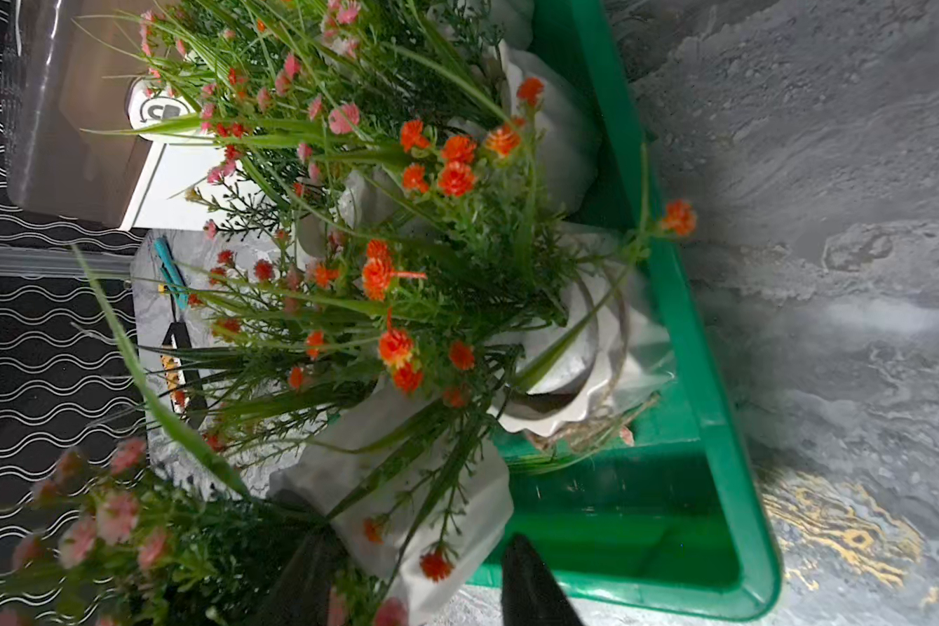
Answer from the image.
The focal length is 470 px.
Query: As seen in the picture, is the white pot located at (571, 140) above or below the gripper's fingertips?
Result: In the picture, the white pot located at (571, 140) is above the gripper's fingertips.
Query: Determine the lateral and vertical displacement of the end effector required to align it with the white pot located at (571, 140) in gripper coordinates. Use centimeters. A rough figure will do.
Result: To line the gripper up with the white pot located at (571, 140) in its own frame, it should move 7 centimetres to the right and 5 centimetres up.
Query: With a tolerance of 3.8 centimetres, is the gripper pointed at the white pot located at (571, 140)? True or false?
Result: False
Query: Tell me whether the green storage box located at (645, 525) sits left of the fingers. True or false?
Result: False
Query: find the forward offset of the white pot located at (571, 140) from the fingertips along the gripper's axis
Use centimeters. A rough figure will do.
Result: For the fingertips to be even with the white pot located at (571, 140), the arm must advance 18 centimetres.
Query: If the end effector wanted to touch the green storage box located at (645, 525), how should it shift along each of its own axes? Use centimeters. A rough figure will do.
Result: Measured from the fingertips in the gripper's frame, the green storage box located at (645, 525) lies 11 centimetres to the right, 11 centimetres down and 10 centimetres forward.
